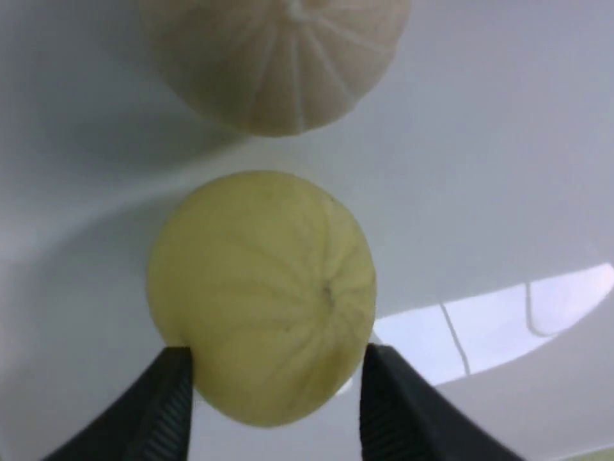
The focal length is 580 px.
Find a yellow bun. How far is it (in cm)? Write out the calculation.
Pixel: (261, 279)
Edge pixels: (198, 188), (335, 391)
Size in the image = sqrt((335 - 198)**2 + (391 - 188)**2) = 245 px
True size ~ 5.0 cm
Depth = focal length * true size / size in the image = 580 * 5.0 / 245 = 11.8 cm
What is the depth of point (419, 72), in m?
0.14
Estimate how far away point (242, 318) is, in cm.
10.8
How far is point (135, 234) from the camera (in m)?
0.14
